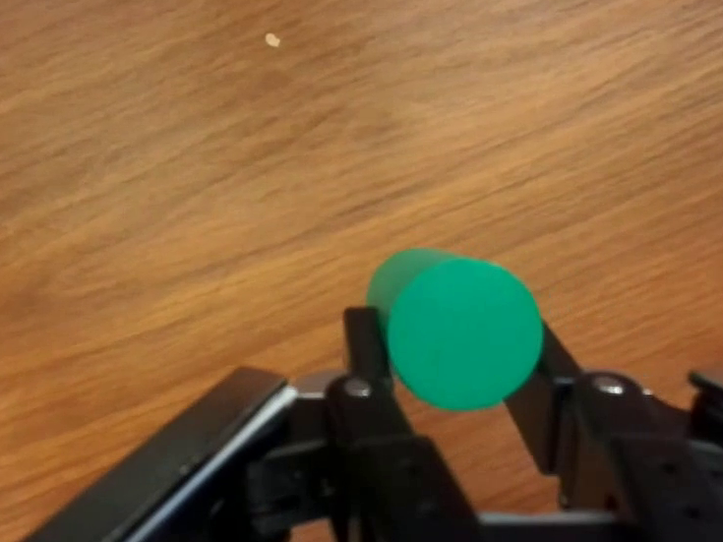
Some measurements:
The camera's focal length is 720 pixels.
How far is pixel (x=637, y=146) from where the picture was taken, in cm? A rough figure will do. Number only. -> 24
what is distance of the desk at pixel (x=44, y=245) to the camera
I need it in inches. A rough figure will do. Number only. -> 10
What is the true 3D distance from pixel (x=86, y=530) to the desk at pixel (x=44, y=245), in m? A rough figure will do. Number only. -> 0.18
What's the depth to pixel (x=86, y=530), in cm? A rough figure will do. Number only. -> 9
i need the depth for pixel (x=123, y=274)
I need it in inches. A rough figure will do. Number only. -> 10
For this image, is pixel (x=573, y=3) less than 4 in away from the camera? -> No
